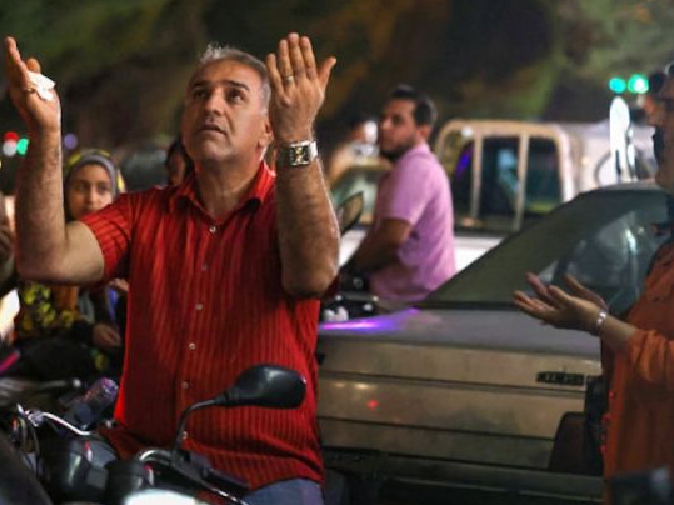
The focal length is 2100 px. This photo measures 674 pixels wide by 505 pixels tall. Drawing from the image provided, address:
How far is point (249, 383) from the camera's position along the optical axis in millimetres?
3776

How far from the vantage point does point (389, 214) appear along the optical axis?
924 centimetres

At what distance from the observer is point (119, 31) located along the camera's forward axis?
5370 centimetres

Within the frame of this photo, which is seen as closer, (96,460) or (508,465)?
(96,460)

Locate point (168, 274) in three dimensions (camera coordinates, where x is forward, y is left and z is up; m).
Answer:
(4.62, 0.37, -0.05)

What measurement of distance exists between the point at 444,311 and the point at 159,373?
302 cm

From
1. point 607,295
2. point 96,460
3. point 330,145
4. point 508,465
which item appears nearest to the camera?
point 96,460

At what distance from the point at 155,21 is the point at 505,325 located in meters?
49.8

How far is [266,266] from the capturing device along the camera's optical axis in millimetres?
4524

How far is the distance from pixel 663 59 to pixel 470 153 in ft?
110

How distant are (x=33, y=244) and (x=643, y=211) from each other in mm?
3779

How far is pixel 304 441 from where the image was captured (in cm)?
446

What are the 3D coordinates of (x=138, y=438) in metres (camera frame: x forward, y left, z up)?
(4.57, 0.43, -0.41)

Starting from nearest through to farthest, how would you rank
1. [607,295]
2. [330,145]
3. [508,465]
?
1. [508,465]
2. [607,295]
3. [330,145]

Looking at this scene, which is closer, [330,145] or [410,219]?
[410,219]

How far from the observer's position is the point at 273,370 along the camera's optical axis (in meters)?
3.81

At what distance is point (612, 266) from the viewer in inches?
312

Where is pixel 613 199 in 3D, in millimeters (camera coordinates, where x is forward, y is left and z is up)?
(8022, -1046, 202)

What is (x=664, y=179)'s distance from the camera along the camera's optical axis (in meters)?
4.97

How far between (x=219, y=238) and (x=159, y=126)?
5525 centimetres

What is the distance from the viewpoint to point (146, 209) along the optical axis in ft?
15.7

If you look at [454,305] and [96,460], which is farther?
[454,305]

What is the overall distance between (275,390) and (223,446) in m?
0.66
